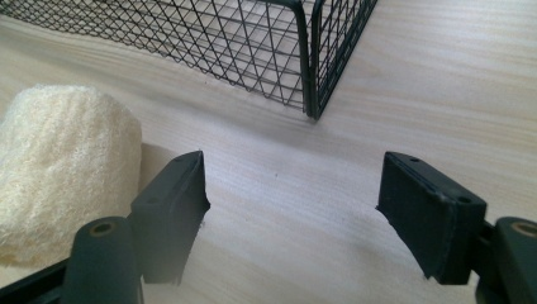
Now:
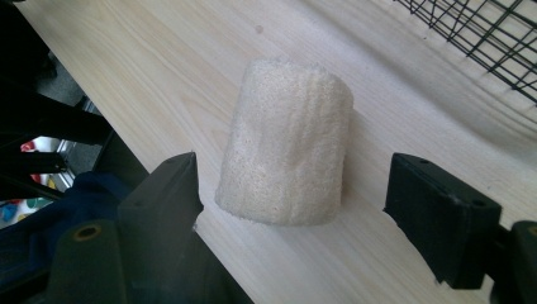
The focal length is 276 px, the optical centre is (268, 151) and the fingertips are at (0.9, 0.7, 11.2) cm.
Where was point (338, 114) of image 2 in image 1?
[108, 122]
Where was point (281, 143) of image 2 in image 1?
[28, 144]
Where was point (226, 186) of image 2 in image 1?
out of view
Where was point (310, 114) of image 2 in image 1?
[70, 118]
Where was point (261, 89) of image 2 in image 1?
[19, 107]
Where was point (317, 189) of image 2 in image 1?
[75, 188]
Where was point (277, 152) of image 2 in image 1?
[20, 152]
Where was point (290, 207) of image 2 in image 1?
[29, 206]
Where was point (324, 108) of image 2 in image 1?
[88, 114]
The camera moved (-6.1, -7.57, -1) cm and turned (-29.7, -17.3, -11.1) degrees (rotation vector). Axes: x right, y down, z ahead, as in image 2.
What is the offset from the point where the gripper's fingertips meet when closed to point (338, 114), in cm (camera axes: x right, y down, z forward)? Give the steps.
Same point in image 1: (108, 122)
Lens distortion: small
With the camera's turn undone = (108, 122) rotated by (29.7, 17.3, 11.1) degrees = (207, -60)
Disparity in y = -60 - 114 = -174 px
Pixels from centre = -60 - 151 = -211 px
Depth = (focal length * move down - pixels from centre * move ahead) / disparity = (276 * (-7.57) - (-211) * (-1)) / (-174) = (-2089.32 - 211) / (-174) = -2300.32 / (-174) = 13.2 cm
Right of the camera = (x - centre x) * depth / focal length = (338 - 268) * 13.2 / 276 = 3.3 cm
Down from the camera = (y - centre y) * depth / focal length = (114 - 151) * 13.2 / 276 = -1.8 cm
From the fingertips = (right, down, depth) - fingertips = (3.3, -1.8, 13.2) - (0.9, 0.7, 11.2) = (2.4, -2.5, 2.0) cm
Between the fingers? no
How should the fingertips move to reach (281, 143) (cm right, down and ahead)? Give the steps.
Same point in image 1: (28, 144)
Lens distortion: small
With the camera's turn undone = (28, 144) rotated by (29.7, 17.3, 11.1) degrees = (137, -39)
Disparity in y = -39 - 143 = -182 px
Pixels from centre = -39 - 151 = -190 px
Depth = (focal length * move down - pixels from centre * move ahead) / disparity = (276 * (-7.57) - (-190) * (-1)) / (-182) = (-2089.32 - 190) / (-182) = -2279.32 / (-182) = 12.5 cm
Right of the camera = (x - centre x) * depth / focal length = (281 - 268) * 12.5 / 276 = 0.6 cm
Down from the camera = (y - centre y) * depth / focal length = (143 - 151) * 12.5 / 276 = -0.4 cm
From the fingertips = (right, down, depth) - fingertips = (0.6, -0.4, 12.5) - (0.9, 0.7, 11.2) = (-0.3, -1.1, 1.3) cm
Between the fingers? no
